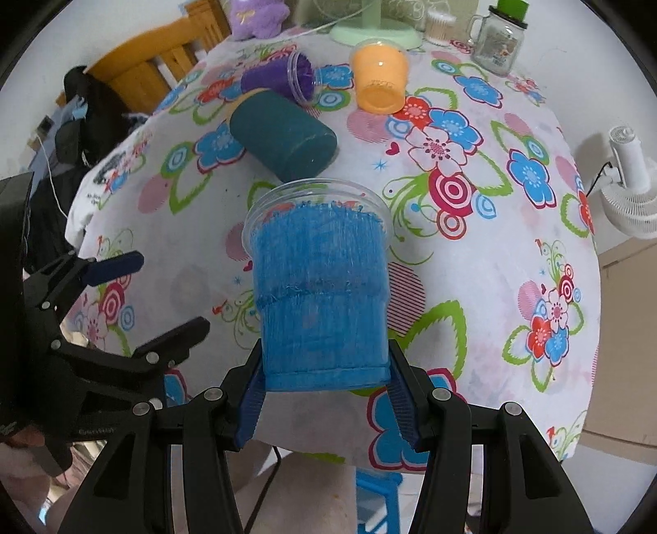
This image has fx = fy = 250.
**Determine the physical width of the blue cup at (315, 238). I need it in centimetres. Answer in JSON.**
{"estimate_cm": 5.4}

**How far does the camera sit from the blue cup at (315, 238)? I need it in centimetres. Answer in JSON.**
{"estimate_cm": 9.2}

